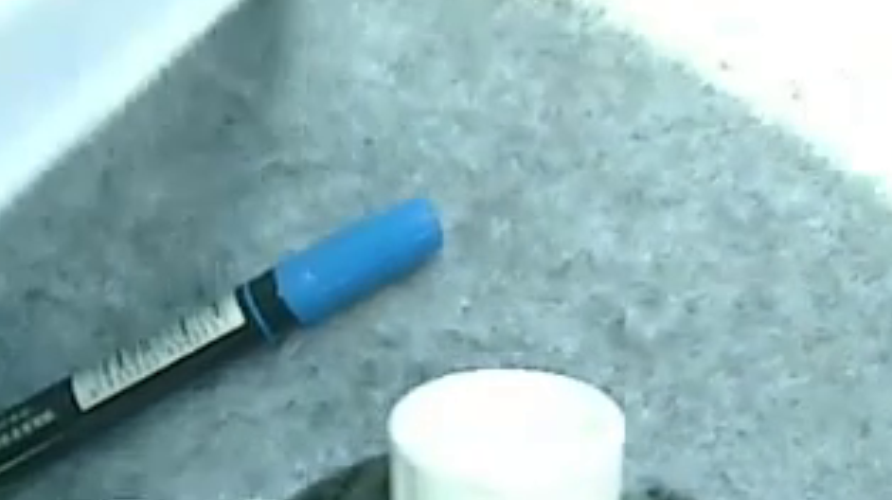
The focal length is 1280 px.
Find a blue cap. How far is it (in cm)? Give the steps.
Pixel: (379, 248)
Opposite edges: (283, 300), (439, 218)
Apparent size = √((439 − 283)² + (300 − 218)²) = 176 px
Real size ≈ 2.7 cm
Depth = focal length × real size ÷ apparent size = 1280 × 2.7 ÷ 176 = 19.6 cm
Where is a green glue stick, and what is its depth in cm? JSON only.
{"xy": [507, 458], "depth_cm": 11.0}
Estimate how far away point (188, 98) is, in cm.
20.7
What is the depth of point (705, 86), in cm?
20.9
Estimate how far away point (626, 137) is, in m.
0.209
